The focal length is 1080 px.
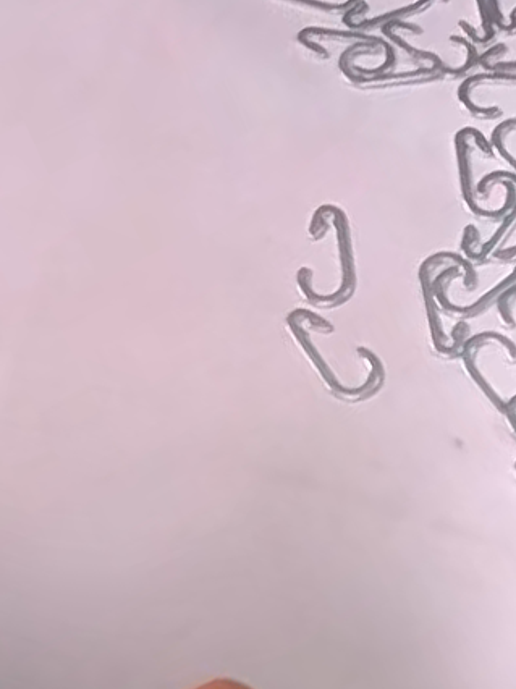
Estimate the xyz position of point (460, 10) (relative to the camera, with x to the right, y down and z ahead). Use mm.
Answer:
(75, -124, 391)

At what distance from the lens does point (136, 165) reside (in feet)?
1.235

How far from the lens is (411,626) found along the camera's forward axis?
31.5cm

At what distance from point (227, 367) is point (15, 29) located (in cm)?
15.7

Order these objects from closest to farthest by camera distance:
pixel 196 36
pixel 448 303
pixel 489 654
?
pixel 489 654 < pixel 448 303 < pixel 196 36

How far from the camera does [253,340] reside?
1.156 feet

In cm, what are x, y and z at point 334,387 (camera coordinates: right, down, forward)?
(2.4, 1.3, 34.6)

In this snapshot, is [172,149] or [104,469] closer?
[104,469]

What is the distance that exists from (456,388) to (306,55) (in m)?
0.139

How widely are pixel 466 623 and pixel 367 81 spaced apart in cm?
19.1

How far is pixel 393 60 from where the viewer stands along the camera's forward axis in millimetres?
386

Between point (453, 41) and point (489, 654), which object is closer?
point (489, 654)

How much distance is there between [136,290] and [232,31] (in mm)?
112

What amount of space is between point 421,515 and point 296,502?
3.8 cm

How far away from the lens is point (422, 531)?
327 millimetres

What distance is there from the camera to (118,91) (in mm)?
388

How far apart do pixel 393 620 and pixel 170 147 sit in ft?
0.578

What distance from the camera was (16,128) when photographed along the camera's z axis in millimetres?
385

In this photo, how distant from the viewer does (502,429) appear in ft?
1.105

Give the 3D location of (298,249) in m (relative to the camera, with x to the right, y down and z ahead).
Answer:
(0.014, -0.032, 0.363)

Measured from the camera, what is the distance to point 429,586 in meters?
0.320

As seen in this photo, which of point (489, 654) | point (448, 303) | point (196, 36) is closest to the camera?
point (489, 654)

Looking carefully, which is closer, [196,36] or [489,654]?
[489,654]
